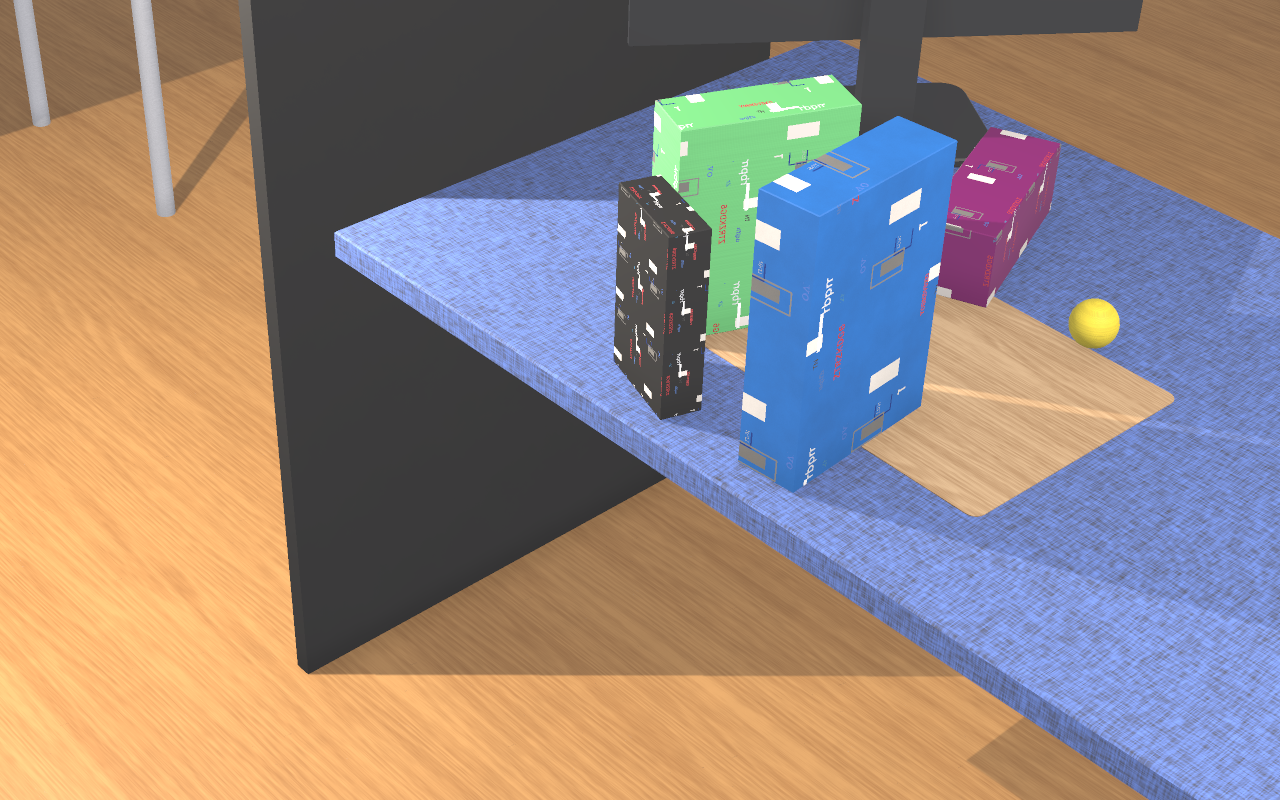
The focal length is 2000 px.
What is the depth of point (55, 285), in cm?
287.9
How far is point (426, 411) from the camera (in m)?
2.177
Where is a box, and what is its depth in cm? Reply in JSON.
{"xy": [661, 295], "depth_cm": 154.9}
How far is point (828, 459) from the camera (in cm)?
155.5
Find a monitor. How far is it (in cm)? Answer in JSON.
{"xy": [881, 42], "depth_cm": 194.3}
